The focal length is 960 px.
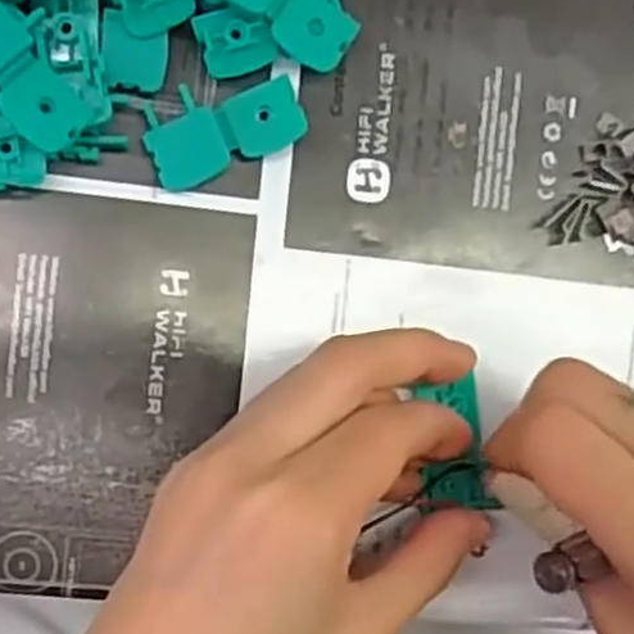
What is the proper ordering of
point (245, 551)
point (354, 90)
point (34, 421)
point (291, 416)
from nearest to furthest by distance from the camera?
1. point (245, 551)
2. point (291, 416)
3. point (34, 421)
4. point (354, 90)

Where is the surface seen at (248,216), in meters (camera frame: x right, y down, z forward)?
(-0.020, -0.028, 0.271)

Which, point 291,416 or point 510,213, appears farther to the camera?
point 510,213

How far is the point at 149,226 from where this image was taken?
264mm

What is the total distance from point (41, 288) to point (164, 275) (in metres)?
0.034

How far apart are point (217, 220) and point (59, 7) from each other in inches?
2.69

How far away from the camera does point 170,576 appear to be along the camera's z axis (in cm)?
21.0

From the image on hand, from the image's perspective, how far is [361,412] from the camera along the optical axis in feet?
0.768

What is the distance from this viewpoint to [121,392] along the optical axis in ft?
0.850

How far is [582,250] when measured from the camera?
29.2 centimetres

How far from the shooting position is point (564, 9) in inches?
11.54

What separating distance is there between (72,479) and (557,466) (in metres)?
0.126

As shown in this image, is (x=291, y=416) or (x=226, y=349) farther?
(x=226, y=349)

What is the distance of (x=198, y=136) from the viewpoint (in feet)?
0.864

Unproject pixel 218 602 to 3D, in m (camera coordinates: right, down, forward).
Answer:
(-0.021, 0.062, 0.202)

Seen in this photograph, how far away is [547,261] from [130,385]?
12.7 centimetres

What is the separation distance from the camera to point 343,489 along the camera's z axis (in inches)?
8.27

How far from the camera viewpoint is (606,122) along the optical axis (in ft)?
0.963

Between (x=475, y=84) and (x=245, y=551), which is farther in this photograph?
(x=475, y=84)

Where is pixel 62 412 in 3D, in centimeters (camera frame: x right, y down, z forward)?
(-7.0, 2.6, 25.5)

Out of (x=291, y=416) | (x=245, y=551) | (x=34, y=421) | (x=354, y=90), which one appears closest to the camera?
(x=245, y=551)

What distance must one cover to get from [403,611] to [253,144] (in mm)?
131

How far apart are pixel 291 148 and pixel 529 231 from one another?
2.90 inches
